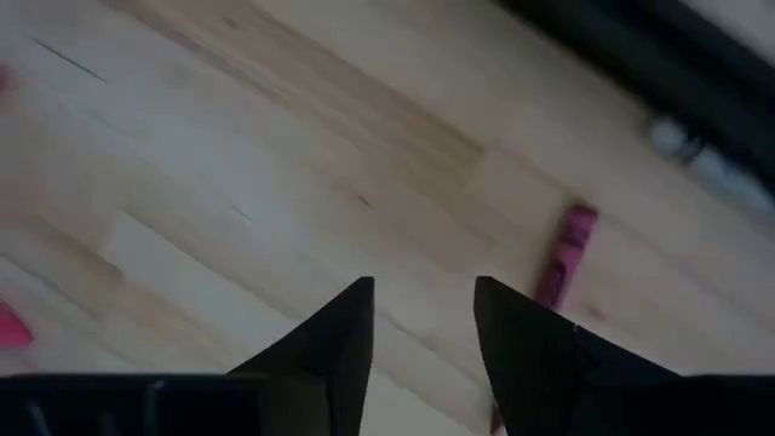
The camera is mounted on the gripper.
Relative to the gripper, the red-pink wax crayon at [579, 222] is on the right.
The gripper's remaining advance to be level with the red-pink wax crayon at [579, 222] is 3 cm.
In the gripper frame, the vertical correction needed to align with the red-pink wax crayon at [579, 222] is 1 cm up.
